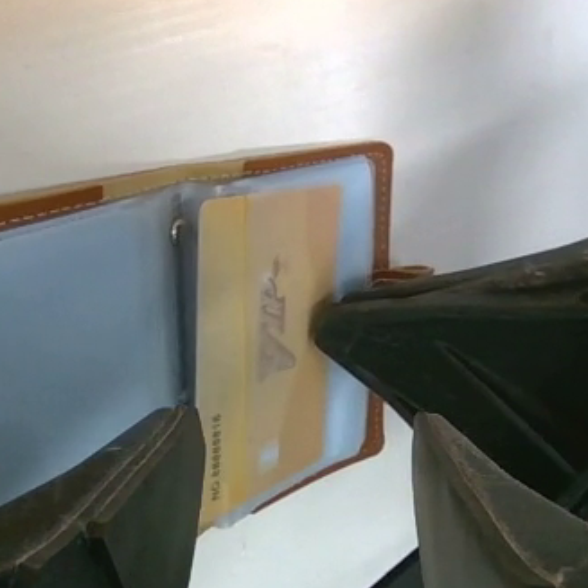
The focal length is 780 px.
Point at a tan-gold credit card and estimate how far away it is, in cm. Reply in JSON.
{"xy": [268, 234], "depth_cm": 19.7}
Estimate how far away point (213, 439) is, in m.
0.201
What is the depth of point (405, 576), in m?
0.320
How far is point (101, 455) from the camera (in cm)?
11.4
